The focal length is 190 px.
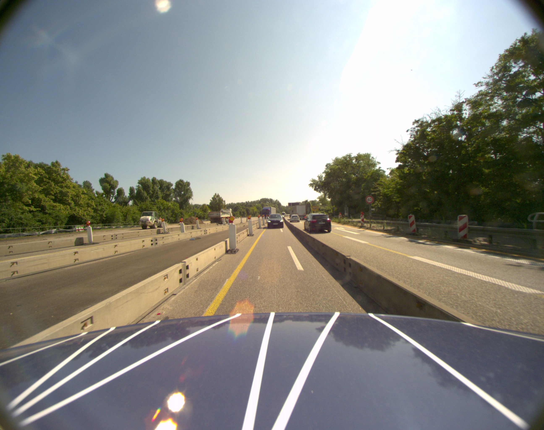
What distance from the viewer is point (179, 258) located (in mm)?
8029

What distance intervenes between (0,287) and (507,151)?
68.3ft

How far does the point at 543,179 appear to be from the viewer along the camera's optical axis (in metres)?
9.07

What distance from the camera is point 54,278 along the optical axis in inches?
230

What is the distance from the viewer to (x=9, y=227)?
64.5 feet

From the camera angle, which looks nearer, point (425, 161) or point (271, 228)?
point (425, 161)

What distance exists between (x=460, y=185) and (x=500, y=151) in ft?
10.4

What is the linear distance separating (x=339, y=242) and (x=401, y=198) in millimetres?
14453

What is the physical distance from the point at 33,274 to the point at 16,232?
2384 centimetres

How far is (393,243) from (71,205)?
130 ft

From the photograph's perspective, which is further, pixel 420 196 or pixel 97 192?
pixel 97 192

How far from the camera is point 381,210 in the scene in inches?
1397

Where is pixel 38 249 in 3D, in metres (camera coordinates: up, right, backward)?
(-1.77, -12.73, -10.37)

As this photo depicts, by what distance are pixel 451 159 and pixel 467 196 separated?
2939 mm

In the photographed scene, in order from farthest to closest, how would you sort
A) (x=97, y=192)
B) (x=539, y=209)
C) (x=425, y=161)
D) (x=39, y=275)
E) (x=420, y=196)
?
(x=97, y=192) > (x=420, y=196) > (x=425, y=161) > (x=539, y=209) > (x=39, y=275)

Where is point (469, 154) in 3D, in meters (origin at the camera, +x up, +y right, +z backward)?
(4.17, 13.03, -12.69)

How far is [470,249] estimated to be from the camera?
25.3 feet

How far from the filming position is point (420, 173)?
57.6 feet

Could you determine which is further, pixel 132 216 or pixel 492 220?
pixel 132 216

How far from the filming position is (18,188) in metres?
17.7

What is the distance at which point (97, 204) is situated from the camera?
3497 cm

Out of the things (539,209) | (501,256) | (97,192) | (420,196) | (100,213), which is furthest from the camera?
(97,192)

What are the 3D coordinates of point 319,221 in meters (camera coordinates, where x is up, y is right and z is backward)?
(-0.32, 3.36, -13.75)
